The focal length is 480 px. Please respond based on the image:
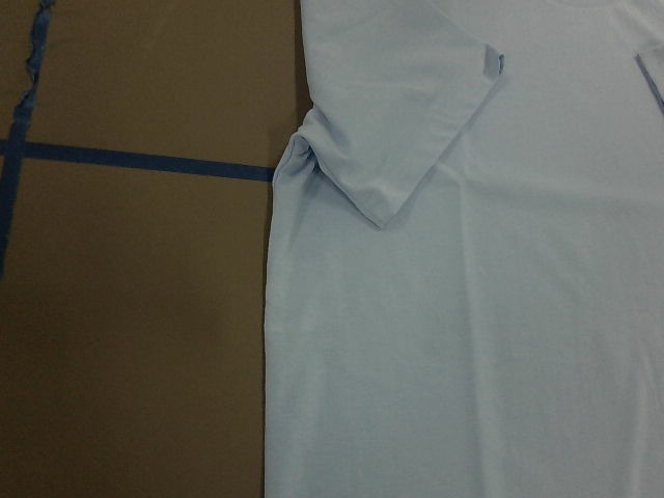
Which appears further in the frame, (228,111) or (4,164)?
(228,111)

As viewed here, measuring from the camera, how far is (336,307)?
0.302 metres

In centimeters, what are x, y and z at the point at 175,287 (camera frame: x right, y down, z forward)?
(-9.1, 2.1, 28.2)

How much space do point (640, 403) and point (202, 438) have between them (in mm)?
301

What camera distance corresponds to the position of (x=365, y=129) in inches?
13.04

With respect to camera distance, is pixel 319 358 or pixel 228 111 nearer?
pixel 319 358

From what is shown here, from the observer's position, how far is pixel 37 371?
254 mm

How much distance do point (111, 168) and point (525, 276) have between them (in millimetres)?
284

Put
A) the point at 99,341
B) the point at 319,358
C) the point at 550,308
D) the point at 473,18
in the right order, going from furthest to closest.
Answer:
the point at 473,18
the point at 550,308
the point at 319,358
the point at 99,341

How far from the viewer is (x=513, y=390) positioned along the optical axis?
321 mm

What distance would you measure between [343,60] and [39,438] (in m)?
0.300

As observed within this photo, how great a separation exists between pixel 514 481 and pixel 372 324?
0.134 meters

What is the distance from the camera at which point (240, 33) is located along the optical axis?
1.093 ft

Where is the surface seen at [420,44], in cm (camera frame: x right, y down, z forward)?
(6.8, -15.9, 37.0)

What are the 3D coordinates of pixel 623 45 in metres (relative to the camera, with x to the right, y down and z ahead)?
(0.259, -0.184, 0.427)

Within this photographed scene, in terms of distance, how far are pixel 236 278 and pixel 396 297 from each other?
4.08 inches

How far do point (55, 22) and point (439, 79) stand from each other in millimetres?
264

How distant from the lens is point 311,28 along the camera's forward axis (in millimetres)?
348

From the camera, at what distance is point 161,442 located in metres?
0.261

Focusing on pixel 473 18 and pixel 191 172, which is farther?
pixel 473 18

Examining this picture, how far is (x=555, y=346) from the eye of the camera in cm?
33.7

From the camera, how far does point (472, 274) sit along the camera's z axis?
1.091 feet

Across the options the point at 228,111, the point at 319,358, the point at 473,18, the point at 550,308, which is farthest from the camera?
the point at 473,18
